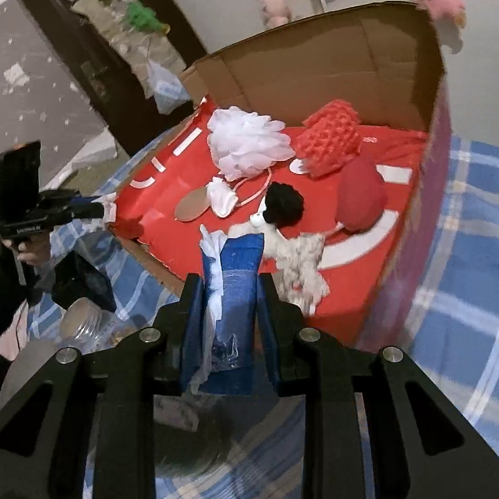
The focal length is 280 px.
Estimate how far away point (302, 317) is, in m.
0.09
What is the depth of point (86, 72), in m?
1.19
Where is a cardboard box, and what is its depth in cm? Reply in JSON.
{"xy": [374, 57], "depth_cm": 21.3}
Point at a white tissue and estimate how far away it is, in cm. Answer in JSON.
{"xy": [212, 241], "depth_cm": 12.8}
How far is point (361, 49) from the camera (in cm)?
21.7
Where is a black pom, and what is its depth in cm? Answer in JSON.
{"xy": [285, 203], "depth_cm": 22.4}
